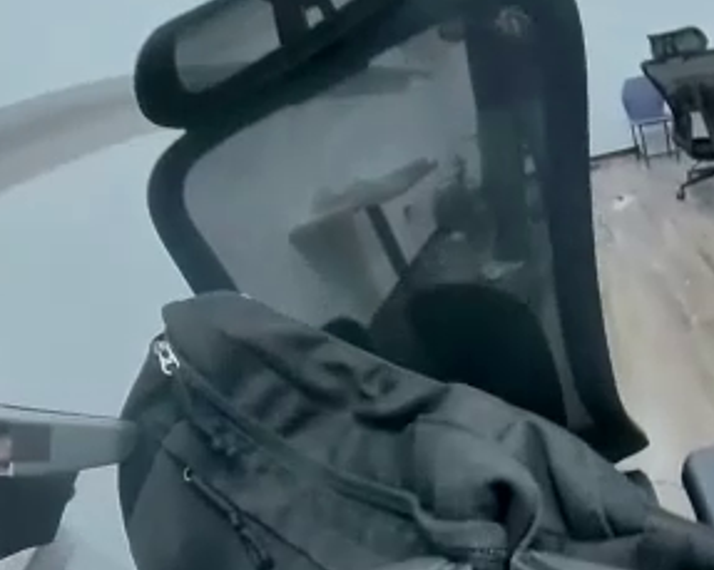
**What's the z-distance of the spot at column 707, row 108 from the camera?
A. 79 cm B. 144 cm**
B. 144 cm

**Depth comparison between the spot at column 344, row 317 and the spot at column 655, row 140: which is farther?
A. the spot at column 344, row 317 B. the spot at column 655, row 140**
B. the spot at column 655, row 140

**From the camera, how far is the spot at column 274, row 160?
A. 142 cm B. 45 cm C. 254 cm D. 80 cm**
B. 45 cm

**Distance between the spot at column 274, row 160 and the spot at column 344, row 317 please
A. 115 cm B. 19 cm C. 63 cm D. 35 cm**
B. 19 cm

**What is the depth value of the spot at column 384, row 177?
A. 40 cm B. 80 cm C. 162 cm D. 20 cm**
A. 40 cm

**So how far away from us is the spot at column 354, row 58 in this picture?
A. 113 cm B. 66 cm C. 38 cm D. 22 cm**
C. 38 cm

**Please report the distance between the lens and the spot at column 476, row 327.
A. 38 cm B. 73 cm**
A. 38 cm

